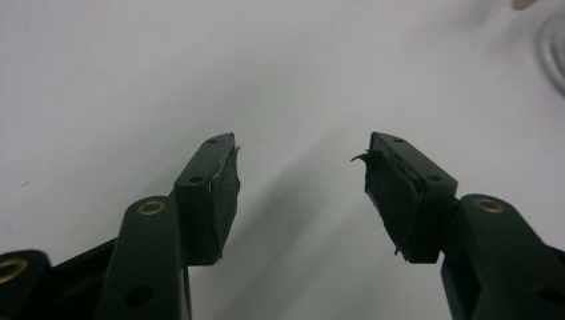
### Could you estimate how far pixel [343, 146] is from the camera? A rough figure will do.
15cm

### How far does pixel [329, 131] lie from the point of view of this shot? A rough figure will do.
15cm

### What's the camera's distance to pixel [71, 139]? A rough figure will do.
13cm

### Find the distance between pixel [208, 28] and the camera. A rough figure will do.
15cm

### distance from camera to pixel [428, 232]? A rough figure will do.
8cm

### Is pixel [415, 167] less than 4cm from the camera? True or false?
False

